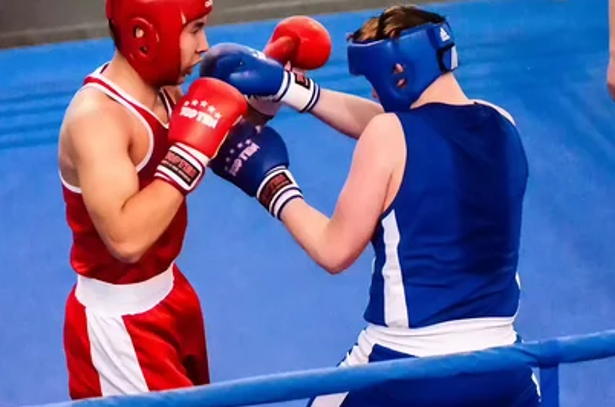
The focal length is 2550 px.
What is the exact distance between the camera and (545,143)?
808 cm

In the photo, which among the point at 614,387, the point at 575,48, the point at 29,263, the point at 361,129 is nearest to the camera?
the point at 361,129

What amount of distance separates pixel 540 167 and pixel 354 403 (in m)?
3.70

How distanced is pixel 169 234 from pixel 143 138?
0.24 m

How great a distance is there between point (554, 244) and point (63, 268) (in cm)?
136

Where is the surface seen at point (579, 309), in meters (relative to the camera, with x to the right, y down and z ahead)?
(0.69, 0.27, 6.48)

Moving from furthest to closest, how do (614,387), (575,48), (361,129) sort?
(575,48) > (614,387) > (361,129)

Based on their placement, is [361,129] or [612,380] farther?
[612,380]

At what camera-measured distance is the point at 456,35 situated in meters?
9.37

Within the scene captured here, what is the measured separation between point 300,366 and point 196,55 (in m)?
1.89

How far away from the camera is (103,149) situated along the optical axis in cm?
411

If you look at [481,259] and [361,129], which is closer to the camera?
[481,259]

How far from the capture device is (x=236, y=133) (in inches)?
178

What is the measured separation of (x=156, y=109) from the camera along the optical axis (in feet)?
14.7

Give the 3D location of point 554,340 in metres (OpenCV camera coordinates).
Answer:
(0.33, 0.18, 3.44)

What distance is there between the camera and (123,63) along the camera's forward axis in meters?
4.37

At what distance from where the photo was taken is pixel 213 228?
7388 millimetres

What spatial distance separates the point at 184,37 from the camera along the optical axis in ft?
13.9

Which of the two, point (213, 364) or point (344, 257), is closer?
point (344, 257)

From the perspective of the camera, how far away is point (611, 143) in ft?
26.3

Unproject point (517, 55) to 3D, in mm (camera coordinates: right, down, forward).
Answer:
(752, -528, 9113)

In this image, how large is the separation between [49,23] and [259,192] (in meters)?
6.60

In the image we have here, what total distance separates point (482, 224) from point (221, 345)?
7.43ft
